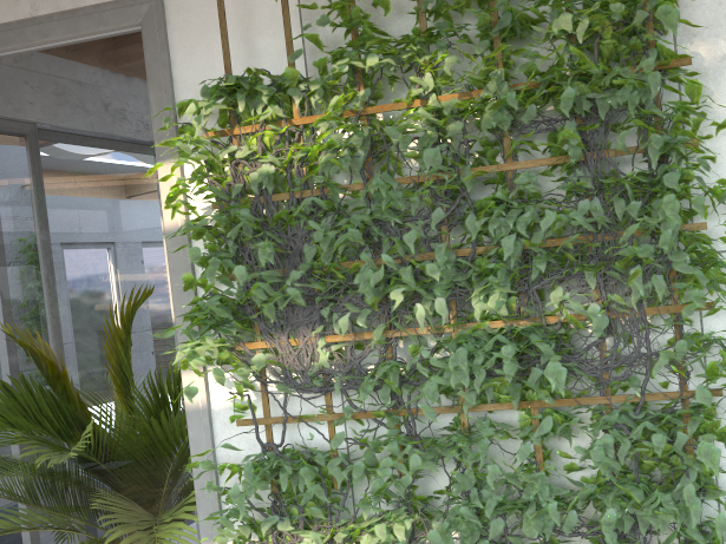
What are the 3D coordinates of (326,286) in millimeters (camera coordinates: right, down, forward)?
(-104, 41, 3006)

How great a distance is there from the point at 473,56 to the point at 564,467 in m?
1.15

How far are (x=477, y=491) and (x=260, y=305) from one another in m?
0.80

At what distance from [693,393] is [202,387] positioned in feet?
4.91

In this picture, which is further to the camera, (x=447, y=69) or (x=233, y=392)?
(x=233, y=392)

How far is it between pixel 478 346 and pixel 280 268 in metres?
0.73

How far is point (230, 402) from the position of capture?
10.6 ft

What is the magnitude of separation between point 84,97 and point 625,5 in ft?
5.75

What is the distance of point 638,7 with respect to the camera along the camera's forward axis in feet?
8.86

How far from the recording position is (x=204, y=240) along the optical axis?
10.4 ft

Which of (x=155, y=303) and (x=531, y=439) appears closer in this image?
(x=531, y=439)

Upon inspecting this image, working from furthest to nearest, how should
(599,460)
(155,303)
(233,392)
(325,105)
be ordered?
(155,303)
(233,392)
(325,105)
(599,460)

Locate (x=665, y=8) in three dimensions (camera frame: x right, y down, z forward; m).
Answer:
(0.75, -0.65, 2.59)

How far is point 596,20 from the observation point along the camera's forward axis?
2.74 metres

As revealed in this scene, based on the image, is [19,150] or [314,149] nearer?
[314,149]

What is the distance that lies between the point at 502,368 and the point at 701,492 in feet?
2.01

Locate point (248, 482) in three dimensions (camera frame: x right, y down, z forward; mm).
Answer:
(-328, 602, 2997)

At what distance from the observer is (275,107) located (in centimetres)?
300

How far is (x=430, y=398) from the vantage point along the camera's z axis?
9.24ft

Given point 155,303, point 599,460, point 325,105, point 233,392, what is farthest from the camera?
point 155,303

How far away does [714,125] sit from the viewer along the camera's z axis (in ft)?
8.81

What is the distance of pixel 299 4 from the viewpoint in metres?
2.97

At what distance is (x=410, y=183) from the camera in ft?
9.58
